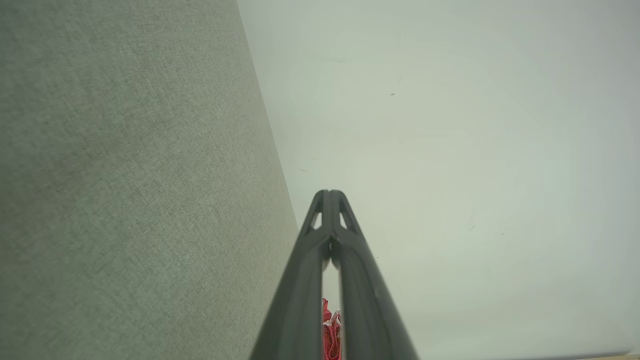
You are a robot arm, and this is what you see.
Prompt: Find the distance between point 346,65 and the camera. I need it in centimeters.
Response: 50.4 cm

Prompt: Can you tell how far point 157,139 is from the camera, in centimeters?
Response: 16.4 cm

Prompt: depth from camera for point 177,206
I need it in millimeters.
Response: 178 mm

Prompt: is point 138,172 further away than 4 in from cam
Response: yep

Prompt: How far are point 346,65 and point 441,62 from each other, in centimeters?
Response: 19.2 cm

